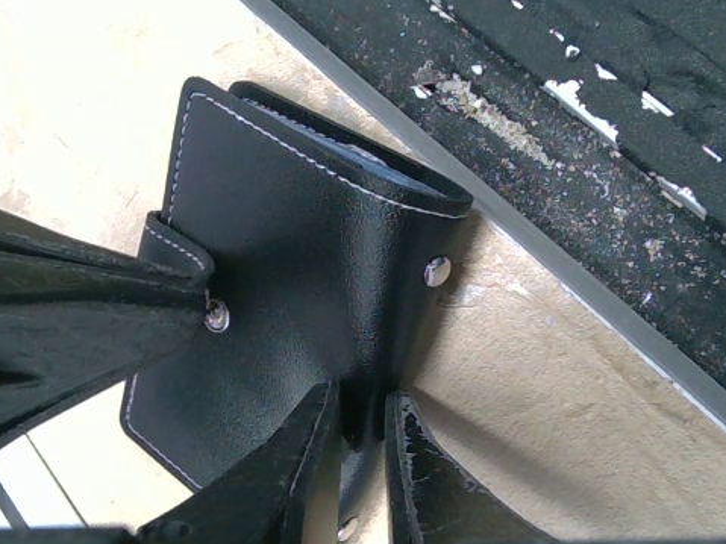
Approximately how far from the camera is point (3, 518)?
0.282 m

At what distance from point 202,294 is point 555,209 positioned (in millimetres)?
82

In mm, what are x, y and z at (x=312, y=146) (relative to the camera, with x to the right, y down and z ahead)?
(-10, -26, 135)

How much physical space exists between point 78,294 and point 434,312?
0.073 m

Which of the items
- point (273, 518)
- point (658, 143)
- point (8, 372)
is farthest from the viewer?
point (8, 372)

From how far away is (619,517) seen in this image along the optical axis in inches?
4.99

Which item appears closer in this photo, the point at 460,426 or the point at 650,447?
the point at 650,447

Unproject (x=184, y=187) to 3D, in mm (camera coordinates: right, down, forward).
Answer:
(-43, -20, 160)

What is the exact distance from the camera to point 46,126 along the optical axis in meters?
0.218

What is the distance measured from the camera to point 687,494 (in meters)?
0.118

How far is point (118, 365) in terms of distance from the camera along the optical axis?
144mm

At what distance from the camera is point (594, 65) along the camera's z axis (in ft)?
0.373

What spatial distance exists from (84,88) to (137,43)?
0.029 m

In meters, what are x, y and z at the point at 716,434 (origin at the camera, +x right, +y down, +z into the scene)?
(0.065, 0.030, 0.114)

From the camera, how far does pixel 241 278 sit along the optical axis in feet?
0.507

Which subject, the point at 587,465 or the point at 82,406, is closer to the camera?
the point at 587,465

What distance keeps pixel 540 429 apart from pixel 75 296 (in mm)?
97

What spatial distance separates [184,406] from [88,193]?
0.264 feet

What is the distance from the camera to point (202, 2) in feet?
0.560

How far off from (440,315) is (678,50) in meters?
0.069

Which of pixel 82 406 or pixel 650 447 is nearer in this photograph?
pixel 650 447

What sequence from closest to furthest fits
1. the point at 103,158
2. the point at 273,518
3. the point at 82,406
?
the point at 273,518, the point at 103,158, the point at 82,406

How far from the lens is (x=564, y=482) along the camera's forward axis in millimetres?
133
